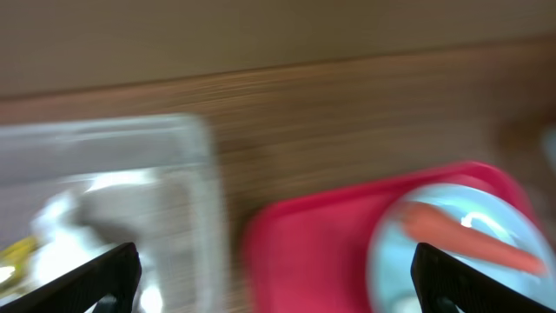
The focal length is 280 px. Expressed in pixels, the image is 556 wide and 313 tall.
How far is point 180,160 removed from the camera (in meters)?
0.284

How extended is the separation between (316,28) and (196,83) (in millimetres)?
147

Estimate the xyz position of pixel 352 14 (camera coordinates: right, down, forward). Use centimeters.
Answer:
(7.5, -14.7, 28.7)

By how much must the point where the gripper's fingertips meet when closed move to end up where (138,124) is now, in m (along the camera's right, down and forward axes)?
(-0.103, -0.058, 0.112)

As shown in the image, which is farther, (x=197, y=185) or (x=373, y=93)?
(x=373, y=93)

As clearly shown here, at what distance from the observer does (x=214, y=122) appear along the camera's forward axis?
1.032ft

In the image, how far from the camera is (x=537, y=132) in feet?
1.123

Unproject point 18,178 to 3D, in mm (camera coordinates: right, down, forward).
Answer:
(-242, 20, 260)

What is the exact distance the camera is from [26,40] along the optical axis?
0.235 meters

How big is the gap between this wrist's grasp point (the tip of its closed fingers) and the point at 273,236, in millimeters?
194

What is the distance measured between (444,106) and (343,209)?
18.5 cm

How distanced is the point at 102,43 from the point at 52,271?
198 mm

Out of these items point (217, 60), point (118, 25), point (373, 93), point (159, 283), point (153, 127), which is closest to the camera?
point (153, 127)

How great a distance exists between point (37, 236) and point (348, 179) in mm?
314

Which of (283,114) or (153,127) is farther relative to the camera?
(283,114)

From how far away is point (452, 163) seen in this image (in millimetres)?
322

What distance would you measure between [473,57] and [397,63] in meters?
0.107

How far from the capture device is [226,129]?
0.313 meters

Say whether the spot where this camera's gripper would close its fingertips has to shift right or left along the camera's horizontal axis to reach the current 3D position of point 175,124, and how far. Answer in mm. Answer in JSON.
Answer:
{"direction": "left", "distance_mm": 75}

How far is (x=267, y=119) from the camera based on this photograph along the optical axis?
0.320 meters

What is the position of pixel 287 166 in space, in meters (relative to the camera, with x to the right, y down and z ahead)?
(0.010, 0.010, 0.307)

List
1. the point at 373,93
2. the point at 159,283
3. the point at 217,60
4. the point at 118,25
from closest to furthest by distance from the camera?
the point at 118,25
the point at 159,283
the point at 217,60
the point at 373,93

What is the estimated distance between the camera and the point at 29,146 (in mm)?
205

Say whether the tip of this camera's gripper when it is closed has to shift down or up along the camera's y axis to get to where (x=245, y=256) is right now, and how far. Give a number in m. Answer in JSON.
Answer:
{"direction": "down", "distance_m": 0.064}

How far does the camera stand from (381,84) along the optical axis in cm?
34.5

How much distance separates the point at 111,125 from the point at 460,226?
0.319 metres

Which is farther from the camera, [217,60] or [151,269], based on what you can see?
[217,60]
